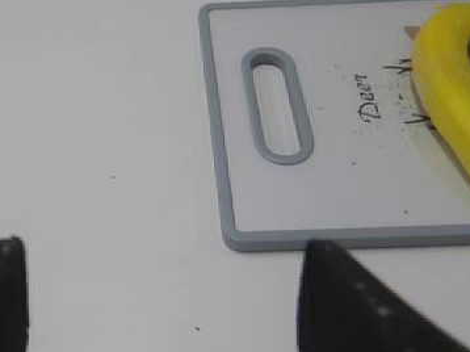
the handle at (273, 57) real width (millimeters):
40
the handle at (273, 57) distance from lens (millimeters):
494
